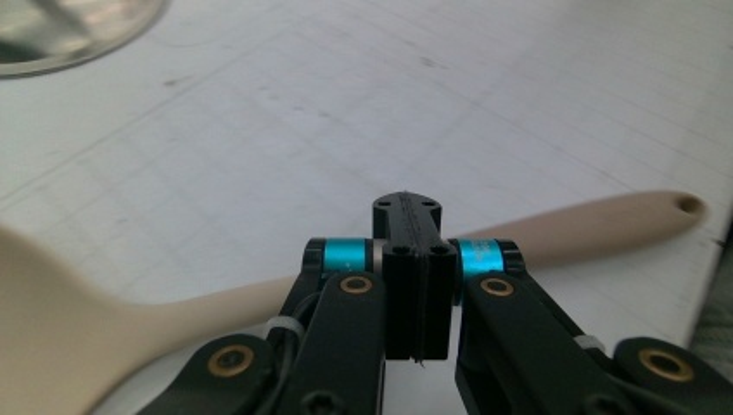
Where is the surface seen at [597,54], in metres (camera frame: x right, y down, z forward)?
(0.142, -0.093, 0.227)

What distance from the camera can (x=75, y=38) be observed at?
0.217 meters

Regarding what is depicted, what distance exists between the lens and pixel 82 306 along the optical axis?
0.136 meters

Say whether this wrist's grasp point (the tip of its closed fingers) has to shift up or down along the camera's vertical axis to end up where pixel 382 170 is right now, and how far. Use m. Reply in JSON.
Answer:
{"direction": "up", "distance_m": 0.023}

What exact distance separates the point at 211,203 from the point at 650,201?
0.625ft

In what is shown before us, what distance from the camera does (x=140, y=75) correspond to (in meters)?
0.208

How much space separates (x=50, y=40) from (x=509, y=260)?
27.4cm

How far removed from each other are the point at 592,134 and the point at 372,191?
0.388 feet

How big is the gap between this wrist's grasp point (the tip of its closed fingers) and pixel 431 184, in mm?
63

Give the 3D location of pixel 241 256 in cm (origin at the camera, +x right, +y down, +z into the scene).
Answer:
(-4.9, 2.0, 14.8)

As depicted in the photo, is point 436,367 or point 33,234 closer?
point 436,367

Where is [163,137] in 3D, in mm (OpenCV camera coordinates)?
(-99, -34, 183)

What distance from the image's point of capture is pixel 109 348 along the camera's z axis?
0.420 ft

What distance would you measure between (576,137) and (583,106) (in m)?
0.026

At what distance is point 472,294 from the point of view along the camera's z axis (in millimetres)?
64

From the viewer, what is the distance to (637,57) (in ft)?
0.743

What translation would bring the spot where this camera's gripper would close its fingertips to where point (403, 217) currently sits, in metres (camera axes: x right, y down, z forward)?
(-0.002, -0.004, -0.027)

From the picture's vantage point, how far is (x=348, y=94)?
0.202 meters

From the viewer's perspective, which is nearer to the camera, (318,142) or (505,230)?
(505,230)

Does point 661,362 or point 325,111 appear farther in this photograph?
point 325,111

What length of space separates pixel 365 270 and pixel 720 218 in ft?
0.592

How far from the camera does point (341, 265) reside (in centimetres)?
7.5

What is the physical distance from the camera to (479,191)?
0.552ft

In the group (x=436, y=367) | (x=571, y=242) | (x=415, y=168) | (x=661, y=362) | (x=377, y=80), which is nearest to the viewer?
(x=661, y=362)

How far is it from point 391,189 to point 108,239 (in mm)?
119

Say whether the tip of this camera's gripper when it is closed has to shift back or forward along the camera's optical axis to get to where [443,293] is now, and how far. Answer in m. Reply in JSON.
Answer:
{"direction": "back", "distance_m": 0.043}

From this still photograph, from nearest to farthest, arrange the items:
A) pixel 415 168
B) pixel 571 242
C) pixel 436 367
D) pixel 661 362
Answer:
1. pixel 661 362
2. pixel 436 367
3. pixel 571 242
4. pixel 415 168
